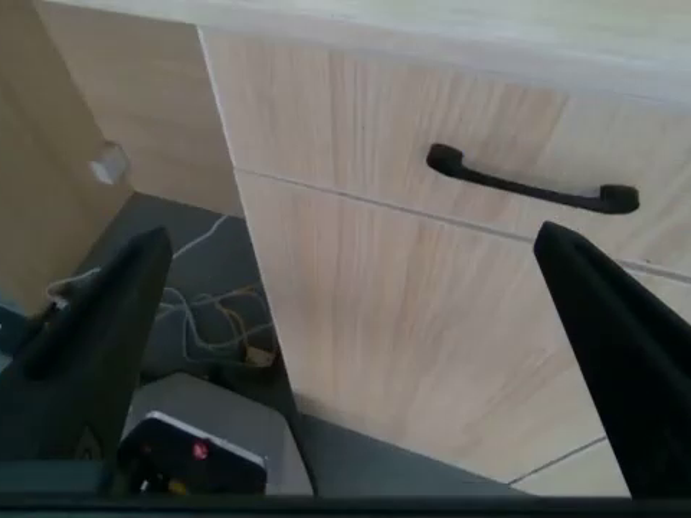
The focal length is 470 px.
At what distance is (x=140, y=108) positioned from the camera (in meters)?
1.015

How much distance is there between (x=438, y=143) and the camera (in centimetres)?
31.3

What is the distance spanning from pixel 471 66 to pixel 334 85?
0.084 m

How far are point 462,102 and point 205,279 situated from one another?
3.231 ft

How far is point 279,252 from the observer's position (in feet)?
1.706

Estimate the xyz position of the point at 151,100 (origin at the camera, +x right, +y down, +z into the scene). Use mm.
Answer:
(-412, -338, 976)

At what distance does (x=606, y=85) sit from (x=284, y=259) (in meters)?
0.364

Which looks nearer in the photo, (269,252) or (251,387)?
(269,252)

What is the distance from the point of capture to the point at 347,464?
39.01 inches

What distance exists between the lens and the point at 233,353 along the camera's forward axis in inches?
42.62

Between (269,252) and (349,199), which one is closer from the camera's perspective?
(349,199)

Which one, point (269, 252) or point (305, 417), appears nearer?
point (269, 252)

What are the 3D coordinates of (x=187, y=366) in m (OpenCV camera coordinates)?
(-0.366, 0.249, 1.072)

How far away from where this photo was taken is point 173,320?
1.117 m

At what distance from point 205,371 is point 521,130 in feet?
3.125

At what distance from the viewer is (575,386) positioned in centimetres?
56.9

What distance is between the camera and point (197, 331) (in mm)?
1100

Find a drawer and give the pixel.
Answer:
(441,274)
